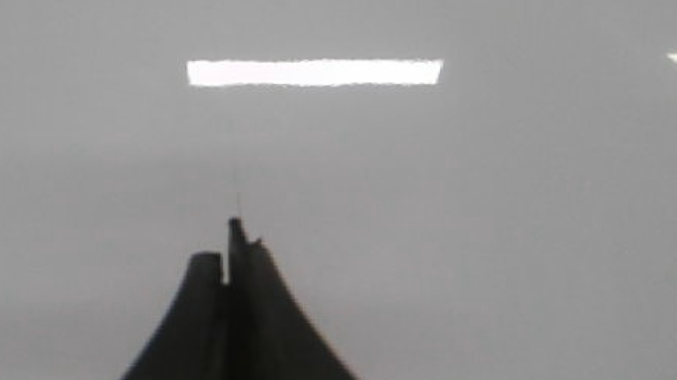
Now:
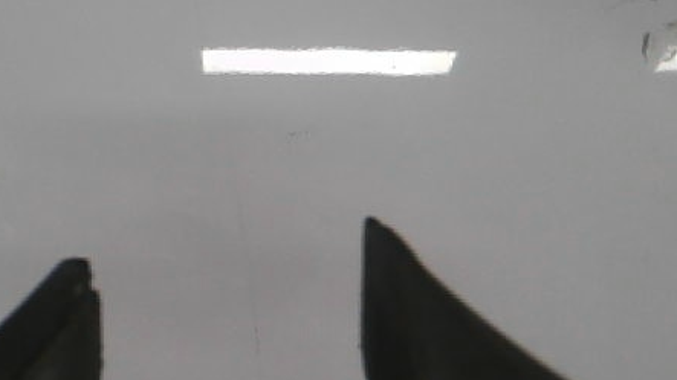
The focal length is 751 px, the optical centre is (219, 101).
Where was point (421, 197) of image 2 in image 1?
[420, 45]
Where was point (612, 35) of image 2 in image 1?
out of view
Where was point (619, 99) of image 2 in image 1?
out of view
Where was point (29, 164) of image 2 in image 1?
out of view
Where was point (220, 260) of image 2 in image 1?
[196, 119]
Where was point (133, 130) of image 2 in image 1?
out of view
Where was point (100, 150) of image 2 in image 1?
[59, 0]
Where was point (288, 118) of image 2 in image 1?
out of view
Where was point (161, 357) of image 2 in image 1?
[130, 229]
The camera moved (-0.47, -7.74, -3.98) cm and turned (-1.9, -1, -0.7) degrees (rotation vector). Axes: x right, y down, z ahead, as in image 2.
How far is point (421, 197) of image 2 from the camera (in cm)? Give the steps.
Same point in image 1: (420, 45)
Lens distortion: small
Corrected for the turn = (420, 45) rotated by (1.9, 1, 0.7) degrees = (436, 22)
Shift in y = 22 - 197 = -175 px
Pixels from centre = 22 - 101 = -79 px
Depth = (focal length × move down - pixels from centre × move ahead) / shift = (751 × (-7.74) - (-79) × (-3.98)) / (-175) = (-5812.74 - 314.42) / (-175) = -6127.16 / (-175) = 35.0 cm
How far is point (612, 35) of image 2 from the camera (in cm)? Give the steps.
Same point in image 1: out of view, so can't triangulate
Estimated depth ≈ 35.0 cm
